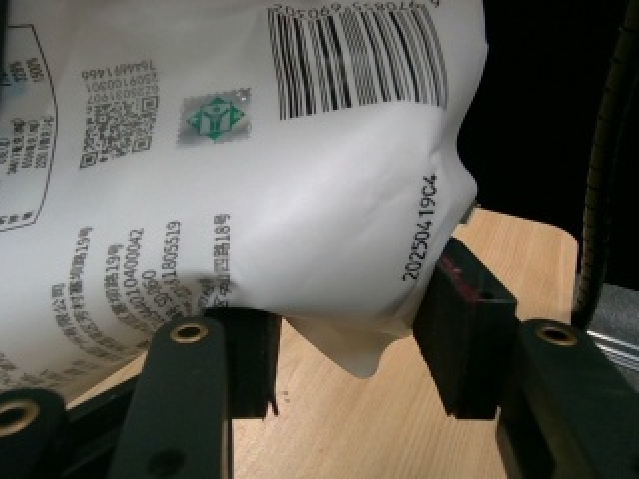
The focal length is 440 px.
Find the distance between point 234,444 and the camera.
about 20.4 centimeters
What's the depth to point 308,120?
about 7.6 centimeters
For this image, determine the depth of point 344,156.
about 7.2 centimeters
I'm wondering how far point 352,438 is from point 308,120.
about 17.6 centimeters
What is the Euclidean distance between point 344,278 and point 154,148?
about 4.3 centimeters
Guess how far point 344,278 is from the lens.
about 7.4 centimeters
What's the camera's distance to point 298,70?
about 7.8 centimeters
